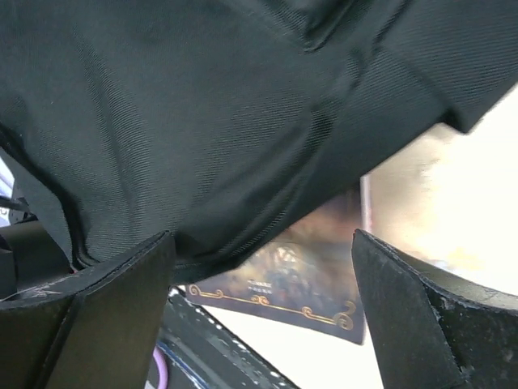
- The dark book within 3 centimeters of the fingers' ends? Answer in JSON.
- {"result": false}
